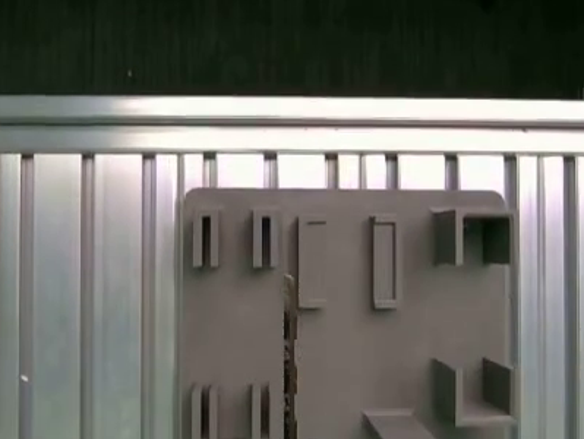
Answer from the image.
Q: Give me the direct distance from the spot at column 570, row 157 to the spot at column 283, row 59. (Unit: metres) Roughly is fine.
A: About 0.88 m, straight-line.
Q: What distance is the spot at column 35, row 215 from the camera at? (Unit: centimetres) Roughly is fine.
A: 37 cm, roughly.
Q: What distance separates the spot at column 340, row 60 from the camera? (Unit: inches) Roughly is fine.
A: About 48 in from the camera.
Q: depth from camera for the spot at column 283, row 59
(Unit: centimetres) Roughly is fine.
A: It's about 120 cm away.
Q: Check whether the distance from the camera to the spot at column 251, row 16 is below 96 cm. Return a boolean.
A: false
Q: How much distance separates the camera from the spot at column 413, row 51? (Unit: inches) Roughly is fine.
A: I'd say 49 in.
